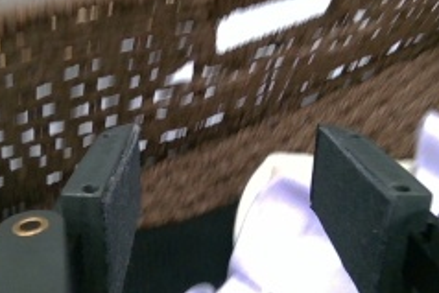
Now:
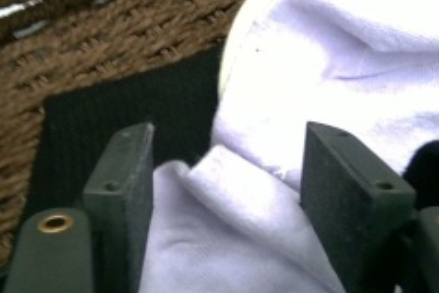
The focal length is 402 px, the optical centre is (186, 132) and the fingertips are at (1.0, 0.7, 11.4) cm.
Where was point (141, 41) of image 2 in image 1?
[177, 194]
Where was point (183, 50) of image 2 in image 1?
[207, 203]
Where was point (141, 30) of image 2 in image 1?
[178, 185]
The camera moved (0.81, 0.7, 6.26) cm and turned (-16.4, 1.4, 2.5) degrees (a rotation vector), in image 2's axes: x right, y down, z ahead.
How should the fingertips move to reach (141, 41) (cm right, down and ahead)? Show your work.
Match in image 1: (177, 194)
Lens distortion: small
Corrected for the turn = (177, 194) rotated by (16.4, -1.4, -2.5) degrees = (167, 79)
Shift in y = 79 - 41 = 38 px
Pixels from centre = 79 - 132 = -53 px
Depth = (focal length * move down - pixels from centre * move ahead) / shift = (402 * 0.7 - (-53) * 6.26) / 38 = (281.4 - (-331.78)) / 38 = 613.18 / 38 = 16.1 cm
Right of the camera = (x - centre x) * depth / focal length = (141 - 186) * 16.1 / 402 = -1.8 cm
Down from the camera = (y - centre y) * depth / focal length = (41 - 132) * 16.1 / 402 = -3.6 cm
From the fingertips = (right, down, depth) - fingertips = (-1.8, -3.6, 16.1) - (1.0, 0.7, 11.4) = (-2.8, -4.3, 4.7) cm
Would closing now pinch that exact spot? no
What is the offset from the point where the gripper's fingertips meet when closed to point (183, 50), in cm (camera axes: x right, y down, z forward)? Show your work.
Match in image 1: (207, 203)
Lens distortion: small
Corrected for the turn = (207, 203) rotated by (16.4, -1.4, -2.5) degrees = (197, 86)
Shift in y = 86 - 50 = 36 px
Pixels from centre = 86 - 132 = -46 px
Depth = (focal length * move down - pixels from centre * move ahead) / shift = (402 * 0.7 - (-46) * 6.26) / 36 = (281.4 - (-287.96)) / 36 = 569.36 / 36 = 15.8 cm
Right of the camera = (x - centre x) * depth / focal length = (183 - 186) * 15.8 / 402 = -0.1 cm
Down from the camera = (y - centre y) * depth / focal length = (50 - 132) * 15.8 / 402 = -3.2 cm
From the fingertips = (right, down, depth) - fingertips = (-0.1, -3.2, 15.8) - (1.0, 0.7, 11.4) = (-1.1, -3.9, 4.4) cm
Would closing now pinch that exact spot? no
